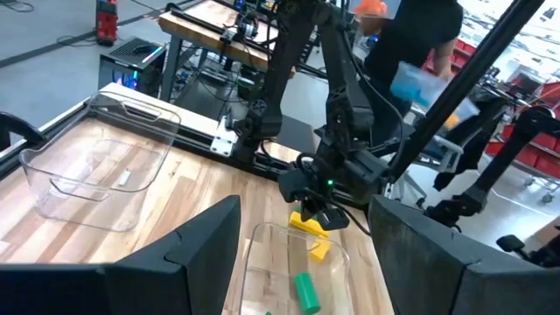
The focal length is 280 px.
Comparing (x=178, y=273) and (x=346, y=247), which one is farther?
(x=346, y=247)

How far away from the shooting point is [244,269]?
1.624 feet

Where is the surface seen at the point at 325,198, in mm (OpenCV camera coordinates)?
(83, 73, 545)

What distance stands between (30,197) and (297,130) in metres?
2.592

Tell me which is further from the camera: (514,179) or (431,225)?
(514,179)

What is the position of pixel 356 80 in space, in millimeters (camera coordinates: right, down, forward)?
(129, -138, 488)

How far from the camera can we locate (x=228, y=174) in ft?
2.220

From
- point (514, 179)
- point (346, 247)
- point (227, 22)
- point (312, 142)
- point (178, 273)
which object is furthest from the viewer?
point (514, 179)

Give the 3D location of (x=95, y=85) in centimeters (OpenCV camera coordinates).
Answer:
(-148.3, -59.5, 223.7)

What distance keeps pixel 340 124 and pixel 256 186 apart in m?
0.286

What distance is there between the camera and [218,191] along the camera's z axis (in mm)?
621

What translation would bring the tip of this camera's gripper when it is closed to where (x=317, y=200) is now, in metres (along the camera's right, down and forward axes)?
(0.058, 0.060, 0.441)

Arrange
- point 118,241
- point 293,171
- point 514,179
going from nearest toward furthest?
1. point 118,241
2. point 293,171
3. point 514,179

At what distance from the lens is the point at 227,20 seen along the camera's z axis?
73.14 inches

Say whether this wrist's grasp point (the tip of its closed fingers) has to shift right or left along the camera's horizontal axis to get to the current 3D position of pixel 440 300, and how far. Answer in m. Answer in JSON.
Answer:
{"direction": "right", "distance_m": 0.028}

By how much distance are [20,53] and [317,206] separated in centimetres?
278.5

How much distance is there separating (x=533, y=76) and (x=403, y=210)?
512.6 centimetres

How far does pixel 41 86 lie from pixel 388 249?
2.618m

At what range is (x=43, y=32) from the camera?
99.39 inches

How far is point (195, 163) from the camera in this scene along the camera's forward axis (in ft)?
2.171

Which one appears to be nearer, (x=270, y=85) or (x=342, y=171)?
(x=342, y=171)

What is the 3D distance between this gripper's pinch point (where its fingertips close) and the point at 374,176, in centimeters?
37.7

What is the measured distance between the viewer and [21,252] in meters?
0.380

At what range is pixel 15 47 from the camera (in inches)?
86.40

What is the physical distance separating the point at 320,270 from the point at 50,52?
9.559 ft

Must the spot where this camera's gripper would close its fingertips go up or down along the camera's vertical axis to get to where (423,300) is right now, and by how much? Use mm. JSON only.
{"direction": "down", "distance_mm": 18}

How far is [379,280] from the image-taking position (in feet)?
1.967
